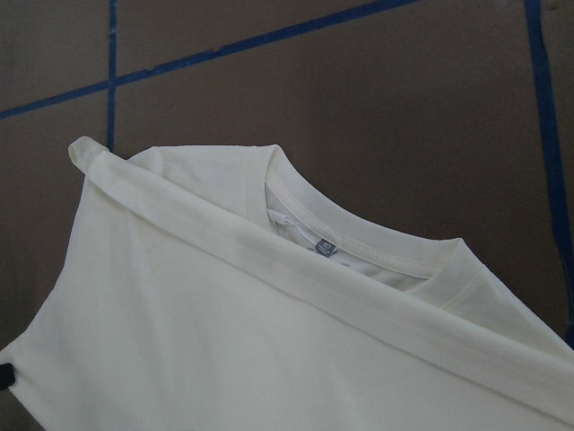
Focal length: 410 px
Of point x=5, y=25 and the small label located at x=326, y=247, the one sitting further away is point x=5, y=25.
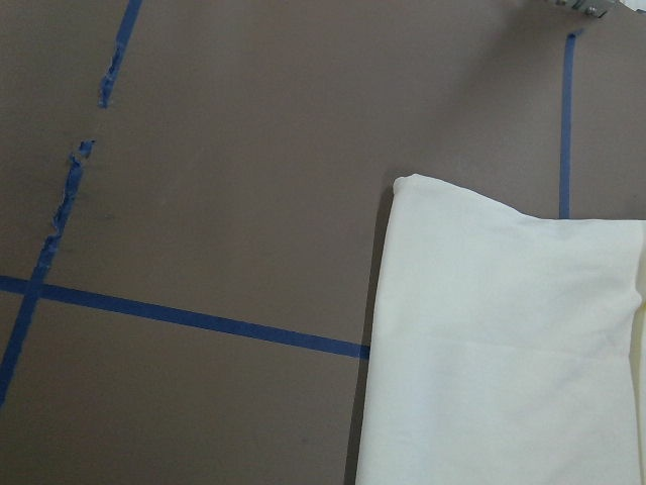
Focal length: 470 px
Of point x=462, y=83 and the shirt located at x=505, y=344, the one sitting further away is point x=462, y=83.
